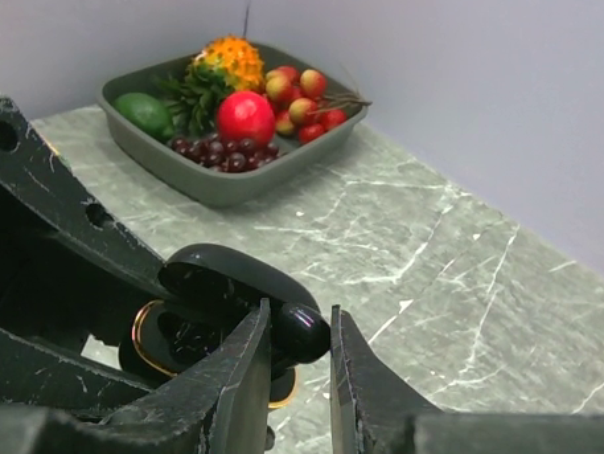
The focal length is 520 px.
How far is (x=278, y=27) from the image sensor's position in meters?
0.916

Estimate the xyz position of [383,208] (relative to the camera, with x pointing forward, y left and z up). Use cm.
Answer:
(71.6, -11.3, 2.5)

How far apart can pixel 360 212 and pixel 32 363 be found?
0.588 meters

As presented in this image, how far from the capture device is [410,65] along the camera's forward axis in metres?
0.787

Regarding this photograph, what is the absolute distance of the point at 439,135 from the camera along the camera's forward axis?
0.802 metres

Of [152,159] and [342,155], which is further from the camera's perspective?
[342,155]

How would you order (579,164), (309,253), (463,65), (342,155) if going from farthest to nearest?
(342,155)
(463,65)
(579,164)
(309,253)

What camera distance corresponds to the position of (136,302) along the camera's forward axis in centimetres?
16.3

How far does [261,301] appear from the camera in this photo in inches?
5.93

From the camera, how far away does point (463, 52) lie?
0.729 metres

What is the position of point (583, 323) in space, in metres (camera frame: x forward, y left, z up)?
(0.632, -0.354, -0.121)

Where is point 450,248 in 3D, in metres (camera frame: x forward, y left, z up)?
(0.685, -0.197, -0.028)

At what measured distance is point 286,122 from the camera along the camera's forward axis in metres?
0.763

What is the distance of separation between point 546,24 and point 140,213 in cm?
54.4

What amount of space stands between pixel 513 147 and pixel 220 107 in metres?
0.414

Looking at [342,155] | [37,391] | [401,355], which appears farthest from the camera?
[342,155]

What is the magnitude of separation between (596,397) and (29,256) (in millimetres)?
591

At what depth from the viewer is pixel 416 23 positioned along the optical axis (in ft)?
2.473

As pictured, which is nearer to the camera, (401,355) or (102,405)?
(102,405)

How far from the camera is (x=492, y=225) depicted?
746 mm

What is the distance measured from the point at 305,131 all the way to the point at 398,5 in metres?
0.225

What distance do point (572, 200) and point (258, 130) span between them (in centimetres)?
44.1

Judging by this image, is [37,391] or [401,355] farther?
[401,355]
